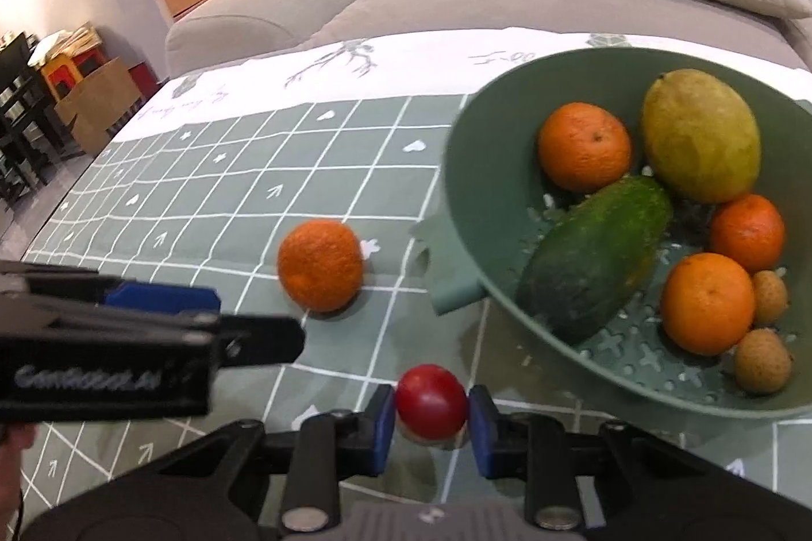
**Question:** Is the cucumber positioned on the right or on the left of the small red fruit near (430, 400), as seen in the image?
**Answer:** right

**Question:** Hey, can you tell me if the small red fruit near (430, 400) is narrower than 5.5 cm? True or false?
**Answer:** true

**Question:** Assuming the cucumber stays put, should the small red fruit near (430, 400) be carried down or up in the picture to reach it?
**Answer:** up

